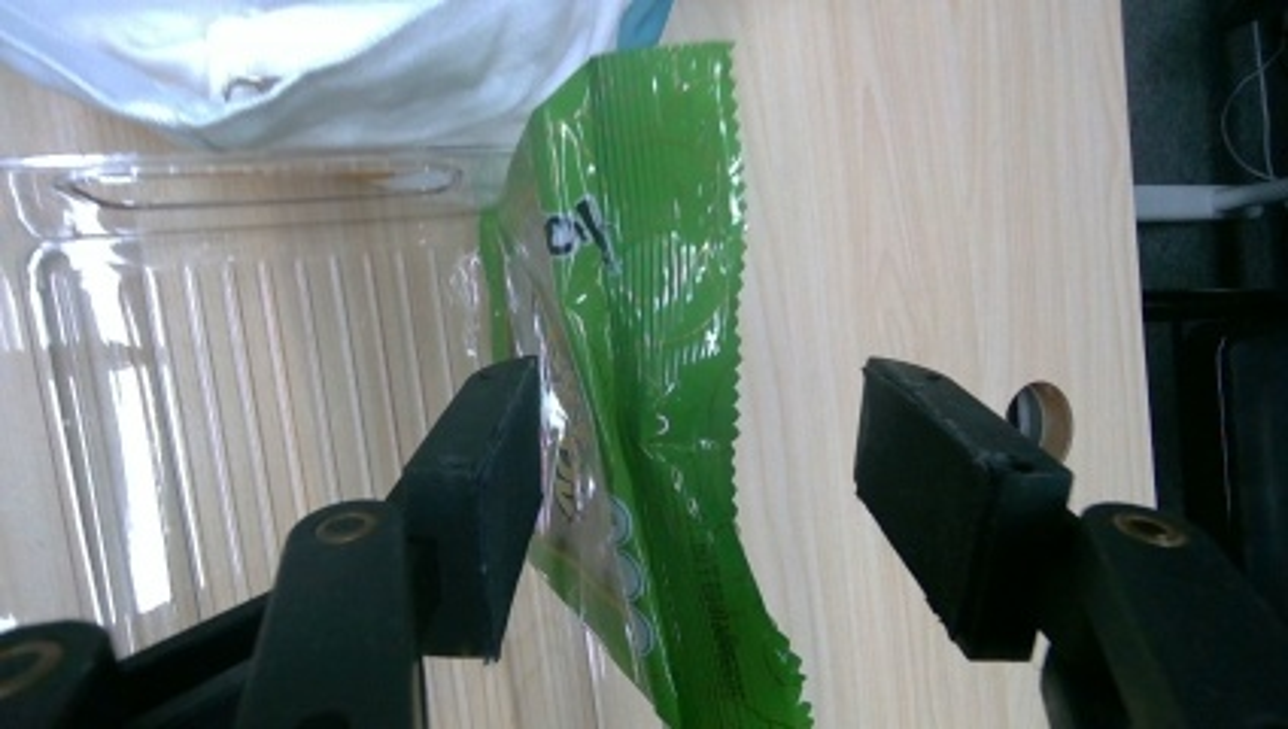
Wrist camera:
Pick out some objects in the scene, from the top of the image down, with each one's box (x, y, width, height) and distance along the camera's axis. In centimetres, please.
1. white plastic bag: [0, 0, 671, 149]; 14.1 cm
2. green snack bag: [480, 43, 331, 683]; 10.2 cm
3. clear plastic tray: [0, 152, 605, 574]; 20.4 cm

